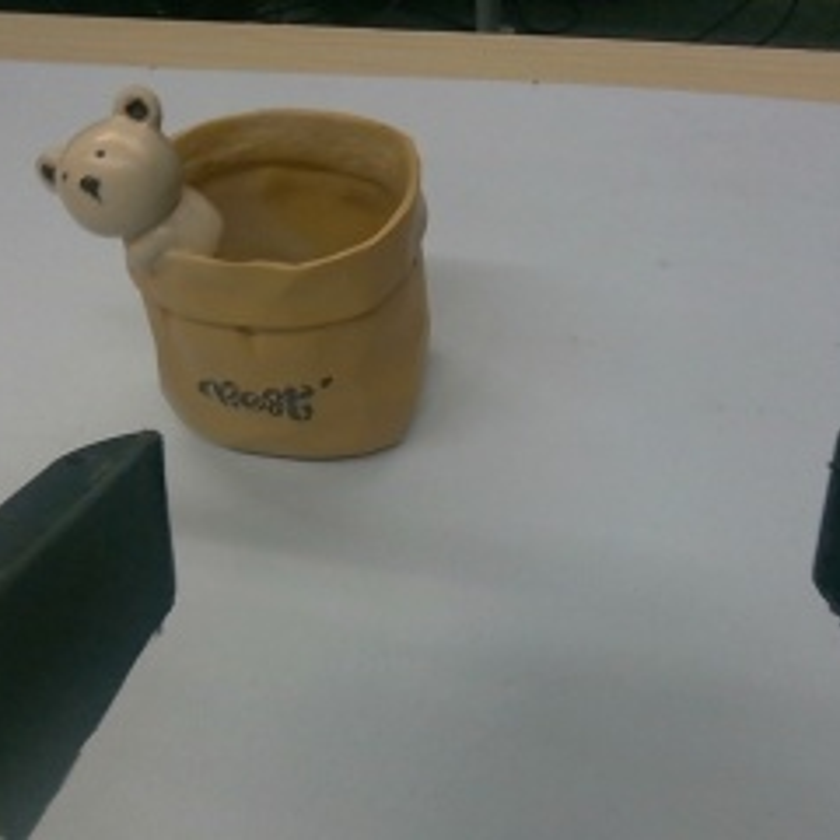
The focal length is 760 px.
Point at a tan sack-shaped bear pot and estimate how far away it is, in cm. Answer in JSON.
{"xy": [285, 288], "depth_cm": 17.6}
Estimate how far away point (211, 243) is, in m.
0.182
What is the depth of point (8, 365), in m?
0.264
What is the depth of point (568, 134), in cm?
32.9
